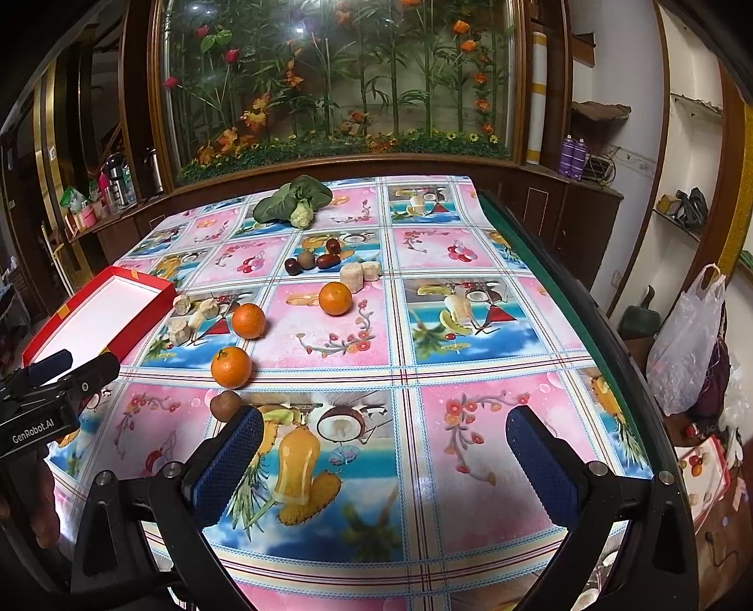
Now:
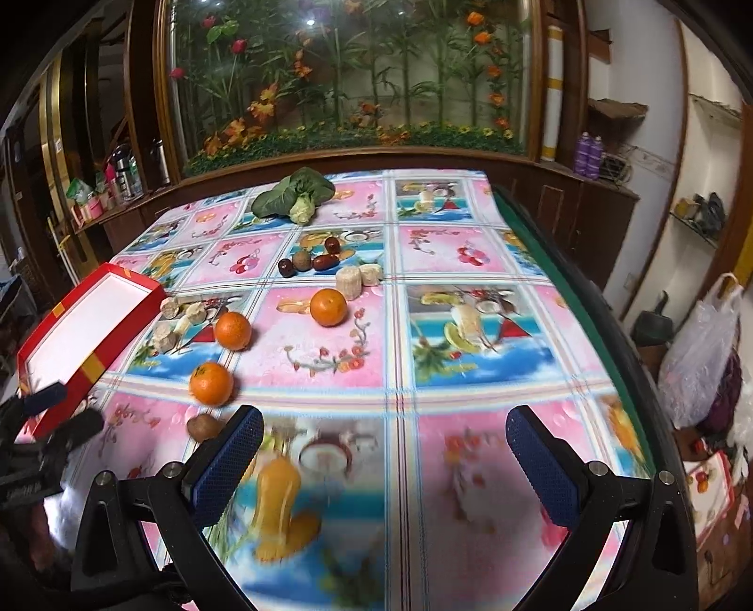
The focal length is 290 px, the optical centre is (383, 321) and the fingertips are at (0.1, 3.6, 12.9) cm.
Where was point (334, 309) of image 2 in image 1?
[341, 299]
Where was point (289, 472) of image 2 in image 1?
[308, 440]
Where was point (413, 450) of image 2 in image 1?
[419, 416]
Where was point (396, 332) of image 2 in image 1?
[396, 319]
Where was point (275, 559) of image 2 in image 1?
[298, 519]
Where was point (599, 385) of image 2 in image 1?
[580, 359]
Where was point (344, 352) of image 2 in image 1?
[351, 336]
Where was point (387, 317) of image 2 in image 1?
[388, 306]
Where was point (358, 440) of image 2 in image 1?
[369, 409]
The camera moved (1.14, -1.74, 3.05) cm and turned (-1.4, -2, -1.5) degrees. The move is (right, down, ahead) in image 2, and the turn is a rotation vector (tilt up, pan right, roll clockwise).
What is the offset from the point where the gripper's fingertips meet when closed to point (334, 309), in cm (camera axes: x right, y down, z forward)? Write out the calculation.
Match in image 1: (341, 299)
Lens distortion: small
Corrected for the turn = (341, 299) rotated by (1.4, 2, 1.5) degrees = (352, 291)
Parallax in x = 352 - 334 = 18 px
Pixels from centre = 352 - 383 = -31 px
Depth = (focal length * move right - pixels from centre * move ahead) / parallax = (290 * 1.14 - (-31) * 3.05) / 18 = (330.6 - (-94.55)) / 18 = 425.15 / 18 = 23.6 cm
Right of the camera ≈ -4.1 cm
Down from the camera ≈ -1.1 cm
Offset = (right, down, depth) - fingertips = (-4.1, -1.1, 23.6) - (0.1, 3.6, 12.9) = (-4.2, -4.7, 10.7) cm
Between the fingers? no
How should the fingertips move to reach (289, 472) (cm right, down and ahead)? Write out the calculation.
Match in image 1: (308, 440)
Lens distortion: too large to triangulate
Depth by eye ≈ 15.3 cm
Right of the camera ≈ -5.7 cm
Down from the camera ≈ 9.2 cm
Offset = (right, down, depth) - fingertips = (-5.7, 9.2, 15.3) - (0.1, 3.6, 12.9) = (-5.8, 5.6, 2.4) cm
Between the fingers? no
